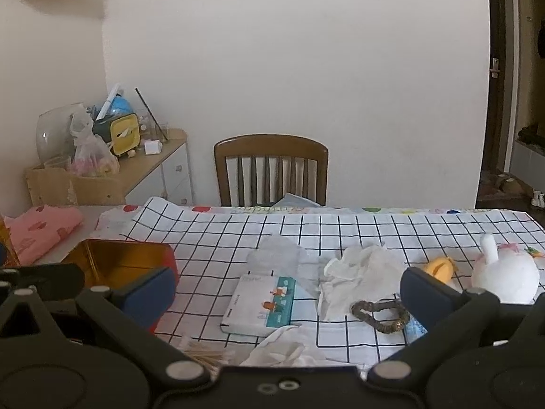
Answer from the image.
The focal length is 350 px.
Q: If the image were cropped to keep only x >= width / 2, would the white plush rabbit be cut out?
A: No.
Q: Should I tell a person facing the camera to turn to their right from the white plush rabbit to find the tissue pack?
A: Yes.
